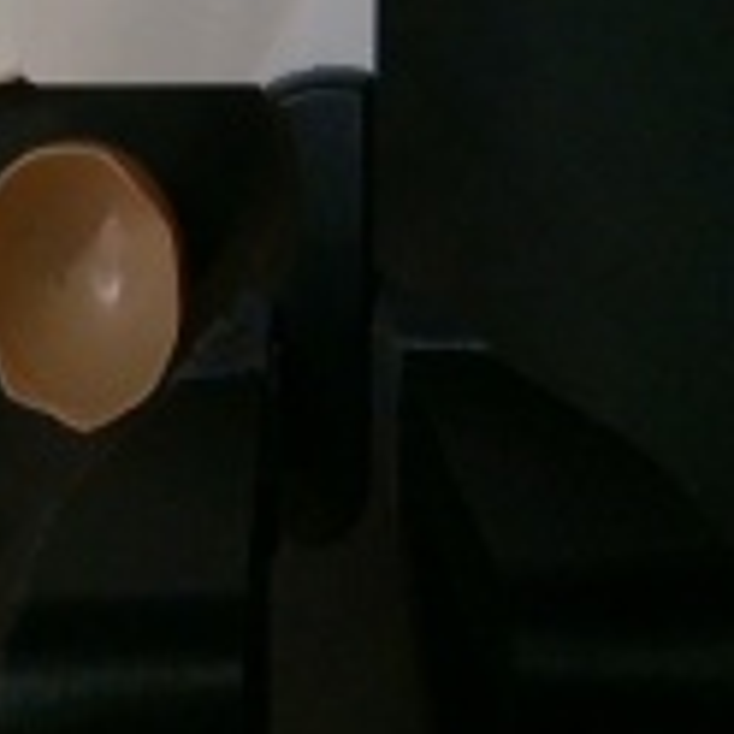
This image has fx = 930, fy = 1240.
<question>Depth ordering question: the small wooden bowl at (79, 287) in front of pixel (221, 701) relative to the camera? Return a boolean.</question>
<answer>False</answer>
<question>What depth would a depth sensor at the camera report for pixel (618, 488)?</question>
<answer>8.9 centimeters.</answer>
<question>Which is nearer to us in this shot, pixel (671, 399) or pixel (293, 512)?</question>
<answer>Pixel (293, 512).</answer>
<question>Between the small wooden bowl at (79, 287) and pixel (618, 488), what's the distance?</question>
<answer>12.7 centimeters.</answer>
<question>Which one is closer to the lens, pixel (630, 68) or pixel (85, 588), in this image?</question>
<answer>Pixel (85, 588).</answer>
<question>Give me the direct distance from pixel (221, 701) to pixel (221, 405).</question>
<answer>3.4 centimeters.</answer>
